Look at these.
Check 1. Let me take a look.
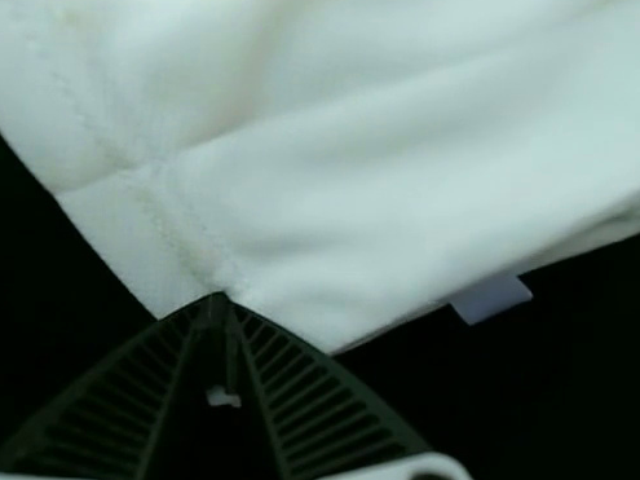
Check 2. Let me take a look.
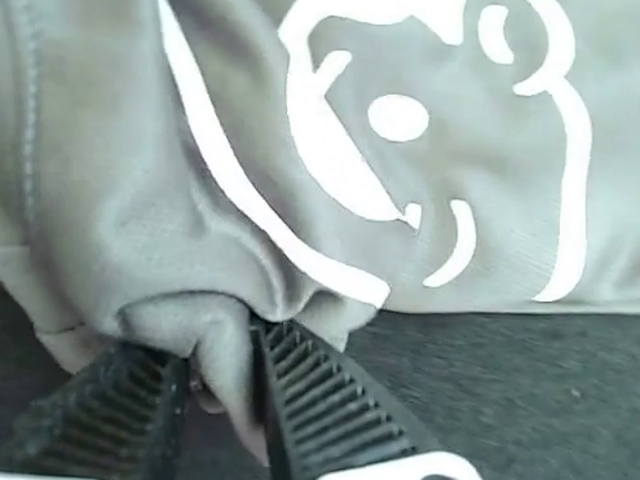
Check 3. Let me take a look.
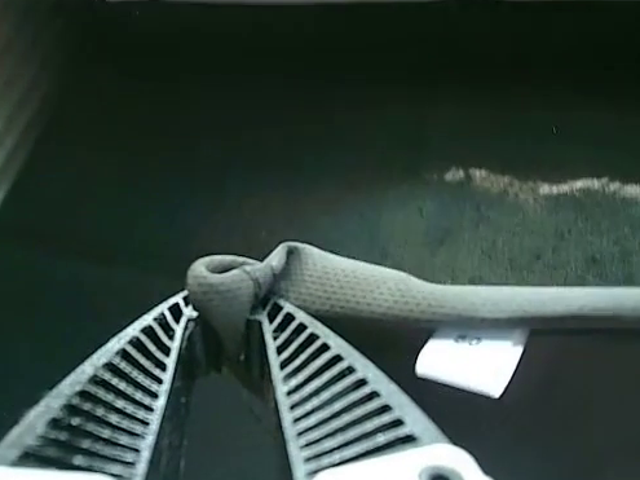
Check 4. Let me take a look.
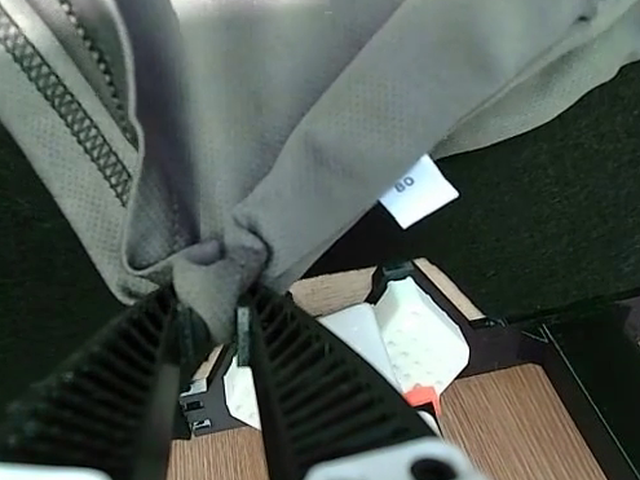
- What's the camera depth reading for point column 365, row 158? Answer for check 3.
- 46.3cm
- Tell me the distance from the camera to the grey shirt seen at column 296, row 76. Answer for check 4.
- 14.8cm
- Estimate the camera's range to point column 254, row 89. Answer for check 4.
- 14.7cm
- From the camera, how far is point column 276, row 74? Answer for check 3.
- 52.4cm
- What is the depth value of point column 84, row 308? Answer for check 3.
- 44.6cm
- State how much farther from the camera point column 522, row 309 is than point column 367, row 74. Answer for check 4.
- 11.8cm
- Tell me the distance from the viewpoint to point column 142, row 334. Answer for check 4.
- 11.2cm
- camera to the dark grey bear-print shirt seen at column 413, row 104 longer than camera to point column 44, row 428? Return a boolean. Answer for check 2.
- True
